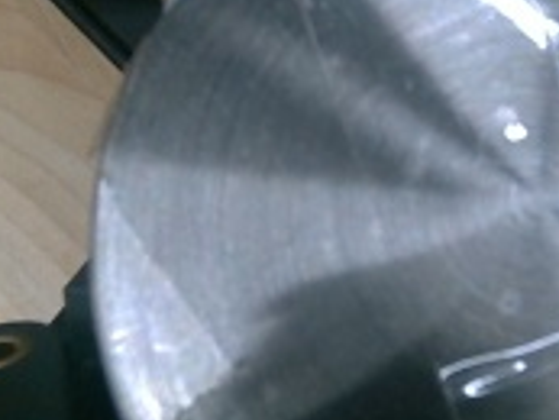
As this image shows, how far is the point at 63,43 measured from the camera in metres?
0.303

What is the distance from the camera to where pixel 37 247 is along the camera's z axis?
28.3 cm

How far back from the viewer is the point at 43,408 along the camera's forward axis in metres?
0.071

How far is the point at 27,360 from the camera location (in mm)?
77

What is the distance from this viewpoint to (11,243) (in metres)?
0.285

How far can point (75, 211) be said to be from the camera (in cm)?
28.5

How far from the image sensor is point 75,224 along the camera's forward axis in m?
0.284

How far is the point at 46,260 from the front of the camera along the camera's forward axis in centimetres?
28.2

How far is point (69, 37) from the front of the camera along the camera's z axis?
0.304 m
